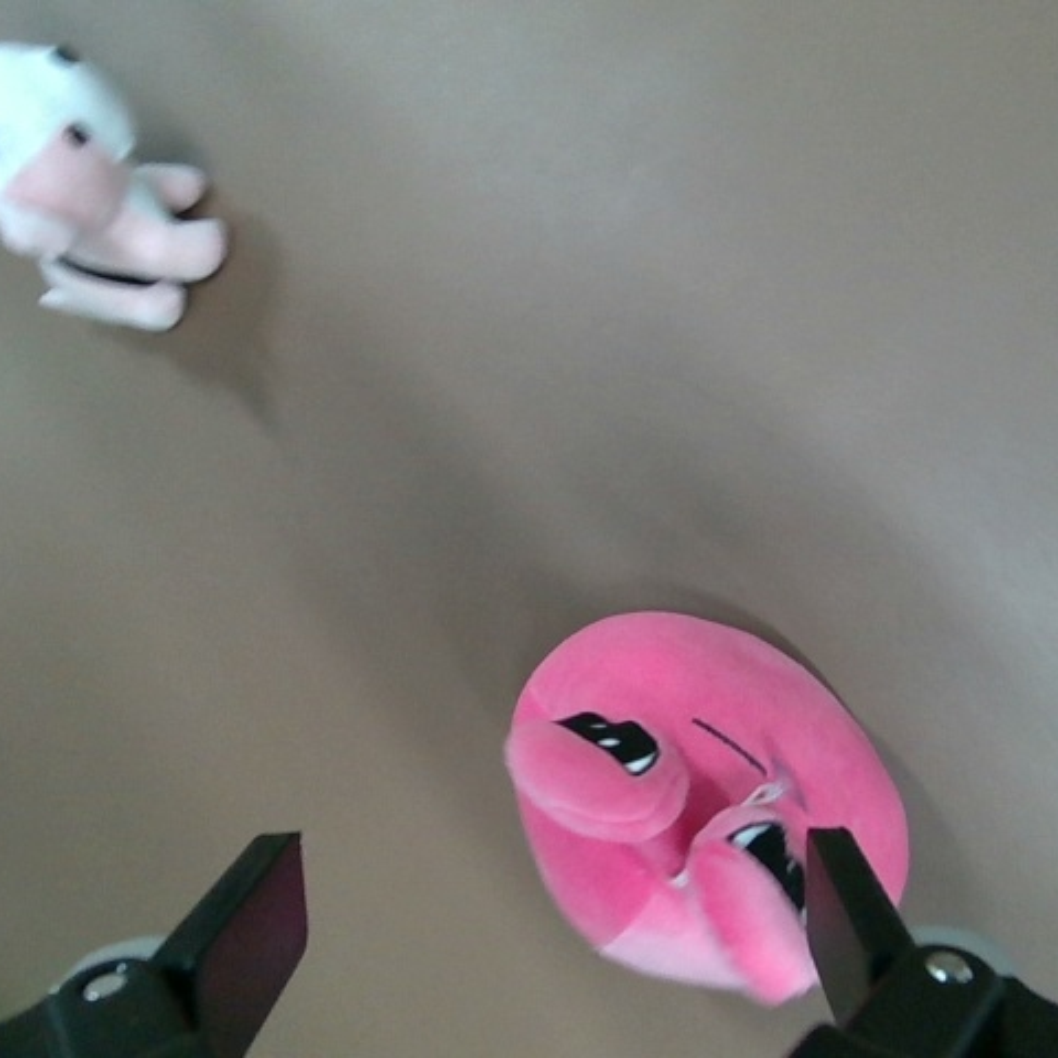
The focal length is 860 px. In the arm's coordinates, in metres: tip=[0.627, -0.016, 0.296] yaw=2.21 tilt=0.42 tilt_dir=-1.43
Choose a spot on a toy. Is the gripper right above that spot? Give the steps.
Toy: at (717, 816)
Spot straight below the gripper: (755, 717)
Gap right in the picture ≈ -0.002 m
Gap up in the picture ≈ -0.026 m
Picture right, in the arm's axes = (cos(yaw), sin(yaw)) = (cos(2.21), sin(2.21)) = (-0.597, 0.803)
Picture up, in the arm's axes = (-sin(yaw), cos(yaw)) = (-0.803, -0.597)
Move = gap right × picture right + gap up × picture up = -0.002 × (-0.597, 0.803) + (-0.026) × (-0.803, -0.597) = (0.022, 0.014) m
Target = tip + move = (0.627, -0.016) + (0.022, 0.014) = (0.649, -0.002) m
Length of the move = √(0.022² + 0.014²) = 0.026 m
Lined up (within 0.02 m)? 0.026 ≥ 0.02, so no
